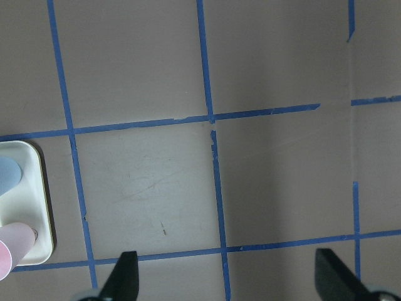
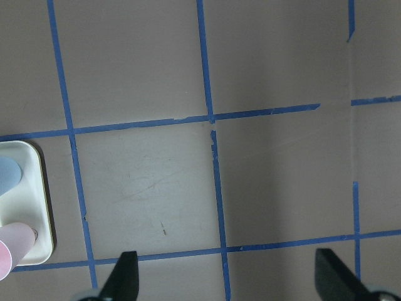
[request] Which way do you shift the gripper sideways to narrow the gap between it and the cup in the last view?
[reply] left
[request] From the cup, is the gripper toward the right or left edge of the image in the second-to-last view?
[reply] right
